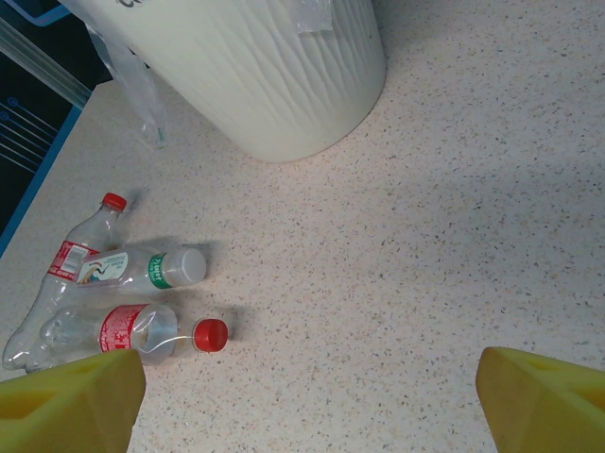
Q: Which side of the red cap at 211,334 do I nudge, left or right, so it ends up farther from the middle of the image?
A: Right.
Q: Rotate the picture 90 degrees clockwise: which edge, bottom or top, is the red cap at 211,334 now closer to?
A: Top.
